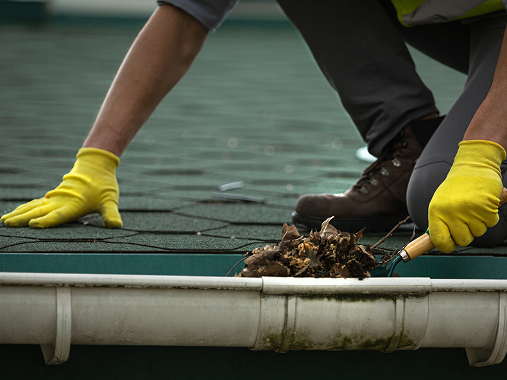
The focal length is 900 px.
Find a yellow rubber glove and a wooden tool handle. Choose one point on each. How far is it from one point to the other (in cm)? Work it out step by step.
Yellow rubber glove: pixel (468, 196), depth ≈ 120.3 cm
Wooden tool handle: pixel (427, 241), depth ≈ 118.7 cm
Difference across the image ≈ 8.3 cm
Depth difference = 120.3 − 118.7 = 1.6 cm
Distance = √(difference across the image² + depth difference²) = √(8.3² + 1.6²) = 8.5 cm
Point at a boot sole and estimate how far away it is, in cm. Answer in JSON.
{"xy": [347, 223], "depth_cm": 149.5}
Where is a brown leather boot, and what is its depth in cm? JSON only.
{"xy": [366, 194], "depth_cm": 150.6}
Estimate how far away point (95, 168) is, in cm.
145.9
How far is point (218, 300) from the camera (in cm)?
107.9
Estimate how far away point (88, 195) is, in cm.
143.4
